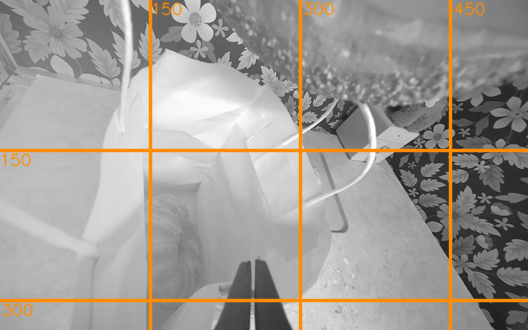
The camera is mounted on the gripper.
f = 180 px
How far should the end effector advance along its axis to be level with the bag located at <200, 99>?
That'd be 4.7 inches.
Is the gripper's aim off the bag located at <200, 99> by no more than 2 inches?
No
